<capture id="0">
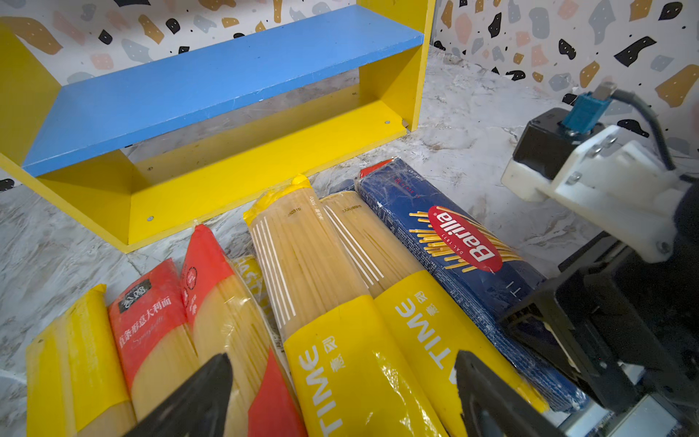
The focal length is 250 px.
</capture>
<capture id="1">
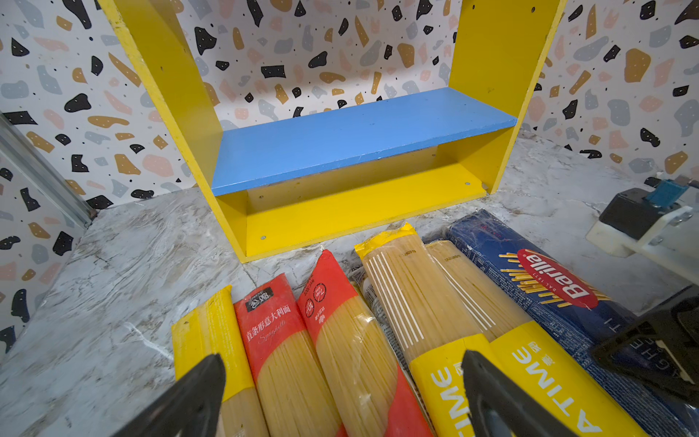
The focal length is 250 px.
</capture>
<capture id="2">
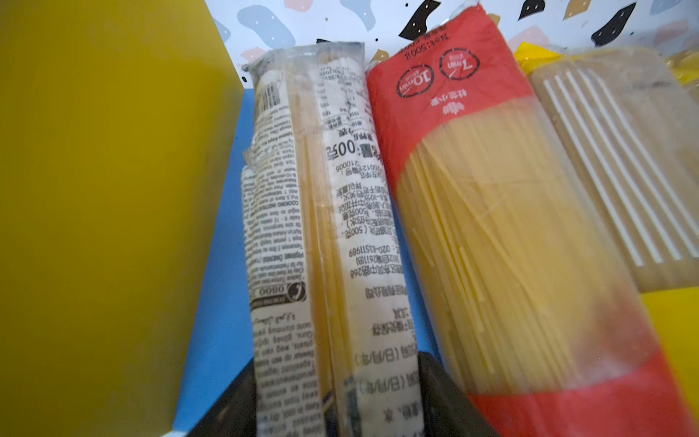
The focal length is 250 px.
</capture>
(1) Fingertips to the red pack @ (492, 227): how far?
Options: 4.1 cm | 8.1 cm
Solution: 8.1 cm
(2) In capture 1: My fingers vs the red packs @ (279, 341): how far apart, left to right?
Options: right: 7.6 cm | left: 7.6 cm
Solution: left: 7.6 cm
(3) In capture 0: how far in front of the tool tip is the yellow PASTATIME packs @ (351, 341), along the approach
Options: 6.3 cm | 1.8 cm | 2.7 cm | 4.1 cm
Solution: 6.3 cm
